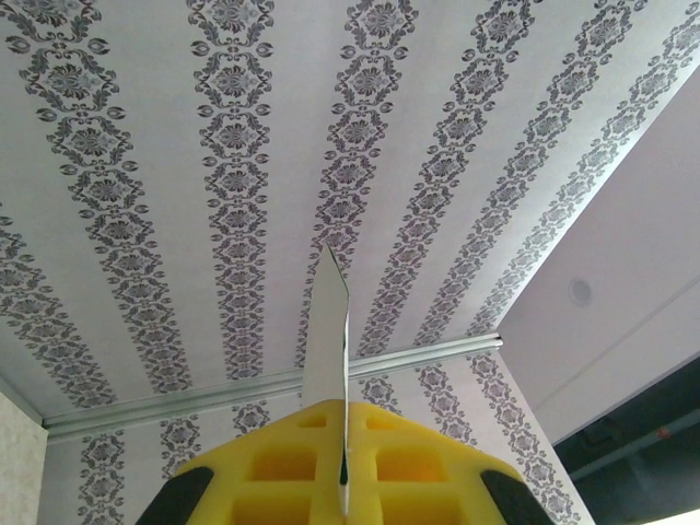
Question: Would you say pixel (660, 265) or pixel (584, 111) is farther from the camera?
Answer: Pixel (660, 265).

Question: Estimate the camera's range to pixel (91, 219).
Answer: 18.6 inches.

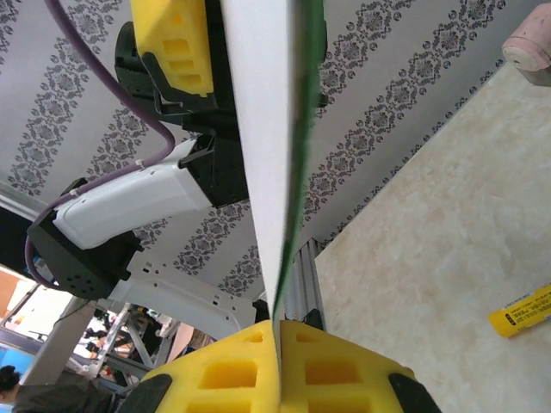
Question: Would you say pixel (15, 245) or pixel (392, 119) is farther from the camera?
Answer: Pixel (15, 245).

Question: Estimate the camera's range to pixel (40, 277).
Answer: 16.3 inches.

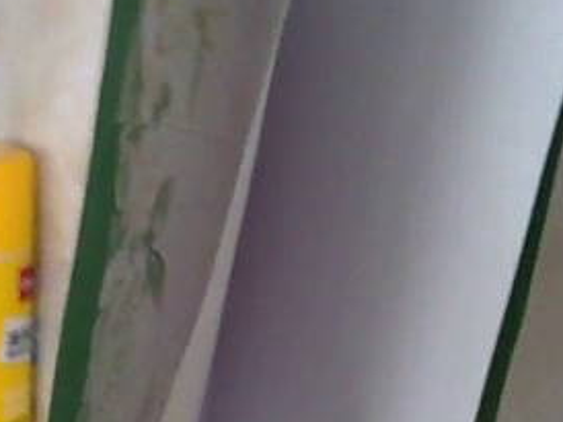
Question: Would you say pixel (457, 95) or pixel (52, 192) is farther from the camera?
Answer: Pixel (52, 192).

Question: Estimate the camera's range to pixel (280, 141).
Answer: 5.4 inches.

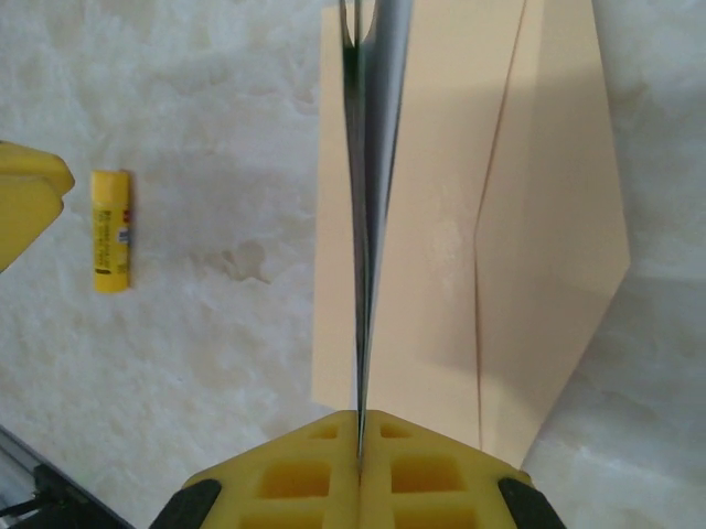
Question: Would you say pixel (277, 245) or pixel (498, 319) is farther from the camera?
Answer: Pixel (277, 245).

Question: Estimate the camera's range to pixel (259, 169).
Answer: 10.4 inches.

